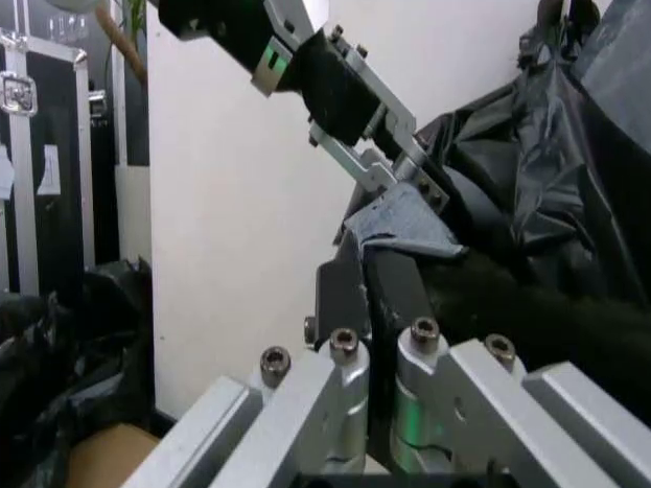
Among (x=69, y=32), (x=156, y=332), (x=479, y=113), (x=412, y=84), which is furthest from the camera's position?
(x=69, y=32)

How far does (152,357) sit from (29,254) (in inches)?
18.00

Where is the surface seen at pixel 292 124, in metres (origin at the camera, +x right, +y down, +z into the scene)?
(-0.057, -0.150, 0.575)

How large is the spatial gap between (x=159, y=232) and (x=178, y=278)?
9.4 centimetres

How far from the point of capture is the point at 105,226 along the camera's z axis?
1157 millimetres

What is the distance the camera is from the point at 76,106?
0.99 metres

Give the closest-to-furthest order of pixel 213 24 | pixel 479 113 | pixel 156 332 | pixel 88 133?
pixel 213 24 < pixel 479 113 < pixel 156 332 < pixel 88 133

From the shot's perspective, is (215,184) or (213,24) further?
(215,184)

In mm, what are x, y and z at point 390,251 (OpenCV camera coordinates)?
(24, 2, 128)

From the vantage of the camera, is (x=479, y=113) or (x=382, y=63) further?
(x=382, y=63)

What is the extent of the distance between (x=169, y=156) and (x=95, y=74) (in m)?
0.87

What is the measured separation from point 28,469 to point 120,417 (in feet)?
0.68

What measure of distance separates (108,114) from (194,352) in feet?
3.22

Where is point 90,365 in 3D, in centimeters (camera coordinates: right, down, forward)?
(-52.6, 20.3, 75.0)

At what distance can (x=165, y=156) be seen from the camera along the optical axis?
737mm

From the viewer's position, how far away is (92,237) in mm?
1050

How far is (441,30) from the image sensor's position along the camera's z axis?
0.45 m

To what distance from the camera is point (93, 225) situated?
106.2 cm

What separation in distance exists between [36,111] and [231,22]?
1.08 metres

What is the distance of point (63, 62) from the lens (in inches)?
37.61

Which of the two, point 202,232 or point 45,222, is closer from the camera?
point 202,232

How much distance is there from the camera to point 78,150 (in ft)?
3.29

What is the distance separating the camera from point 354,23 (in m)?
0.51
